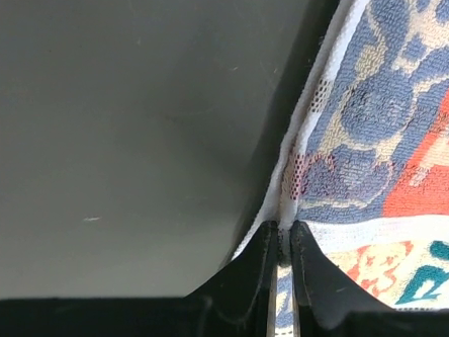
I need the distance between the fingertips and the white hem located at [286, 209]. I need it in inches. Return JSON. Answer: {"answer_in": 0.3}
